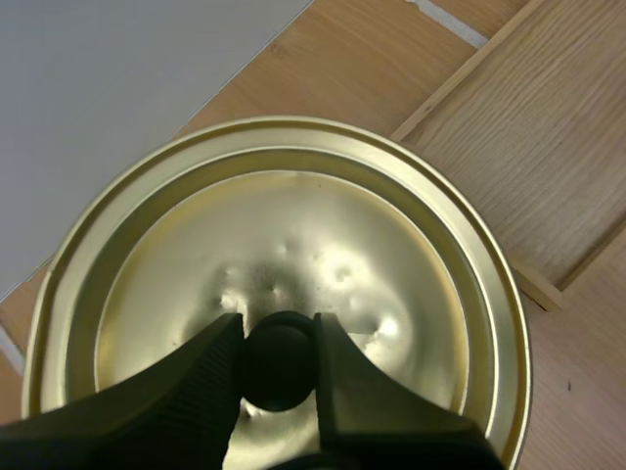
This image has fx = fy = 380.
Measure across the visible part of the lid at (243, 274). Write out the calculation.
Real span ≈ 15.7 cm
Edges: (57, 255), (520, 303)
Span in the image = √((520 − 57)² + (303 − 255)²) = 465 px
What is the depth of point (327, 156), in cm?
13.8
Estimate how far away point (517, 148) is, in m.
0.274
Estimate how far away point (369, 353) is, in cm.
13.9
